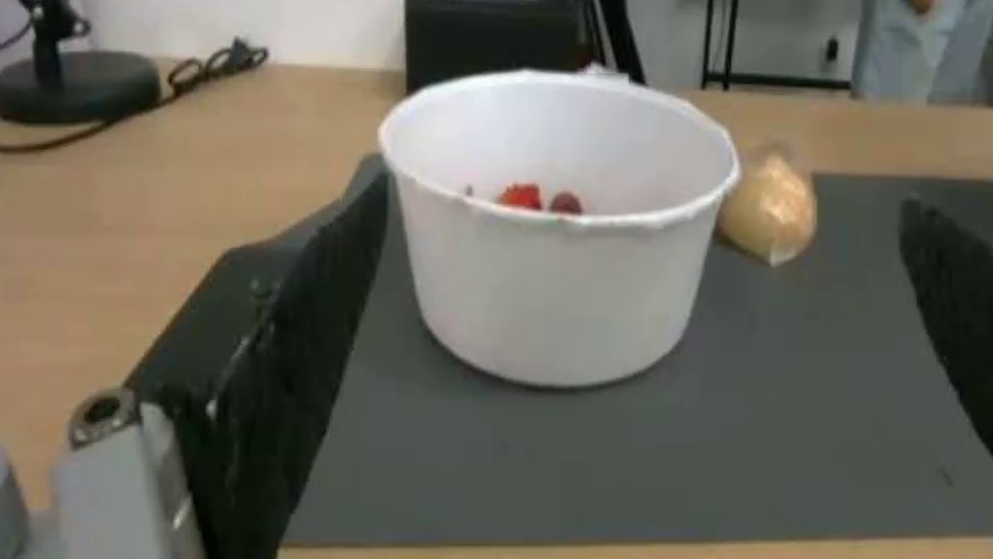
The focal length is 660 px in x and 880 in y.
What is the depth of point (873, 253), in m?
0.557
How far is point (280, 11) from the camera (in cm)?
86.5
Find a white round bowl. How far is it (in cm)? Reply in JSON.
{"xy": [565, 301], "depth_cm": 36.6}
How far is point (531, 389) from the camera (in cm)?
40.0
